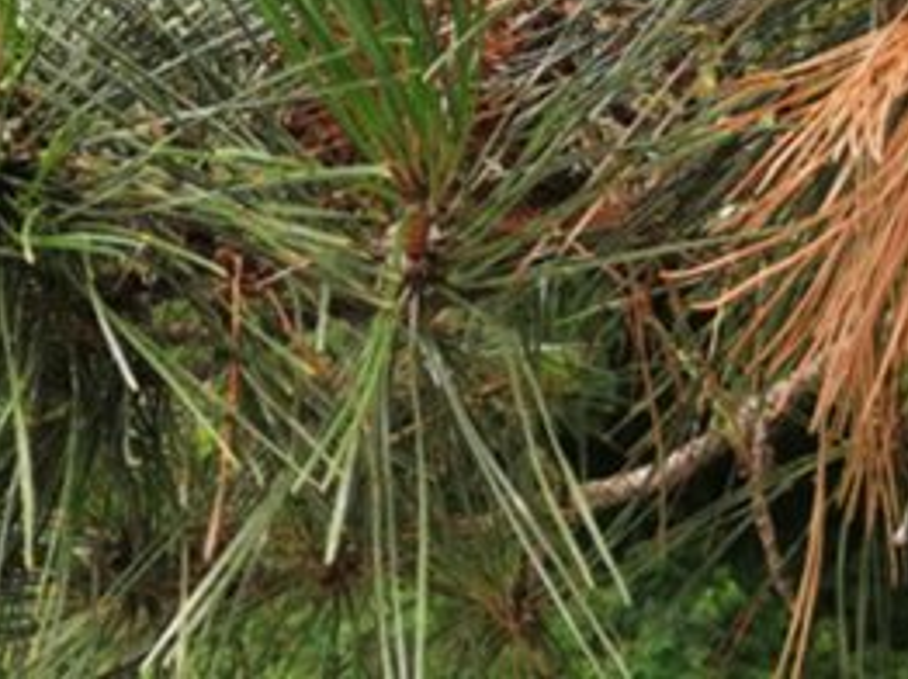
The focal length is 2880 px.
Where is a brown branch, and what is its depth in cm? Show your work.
Pixel: (701, 445)
Endpoints: (594, 507), (816, 375)
Apparent size = √((816 - 594)² + (507 - 375)²) = 258 px
True size ≈ 8.5 cm
Distance = focal length × true size / apparent size = 2880 × 8.5 / 258 = 94.9 cm
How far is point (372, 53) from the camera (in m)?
0.72
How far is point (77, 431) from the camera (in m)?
0.76
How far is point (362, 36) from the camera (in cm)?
71.8
